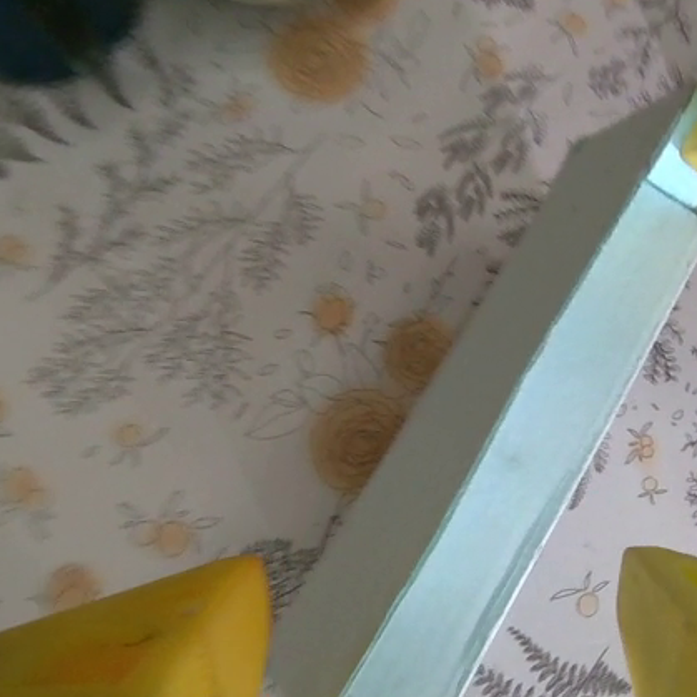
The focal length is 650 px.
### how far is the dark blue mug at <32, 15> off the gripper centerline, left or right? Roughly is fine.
Left by 134 millimetres

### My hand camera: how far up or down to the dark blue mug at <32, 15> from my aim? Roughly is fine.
Up by 78 millimetres

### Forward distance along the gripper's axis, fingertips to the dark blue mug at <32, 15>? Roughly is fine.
168 millimetres

